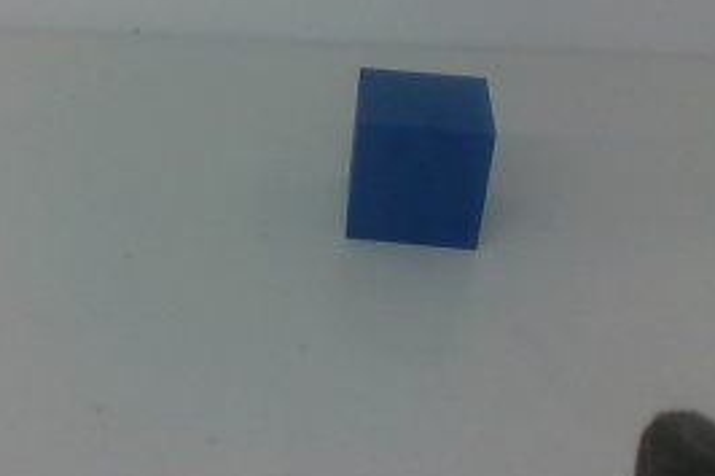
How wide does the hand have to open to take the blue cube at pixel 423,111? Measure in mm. Around 50 mm
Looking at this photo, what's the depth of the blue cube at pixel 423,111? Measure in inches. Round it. Around 18 in
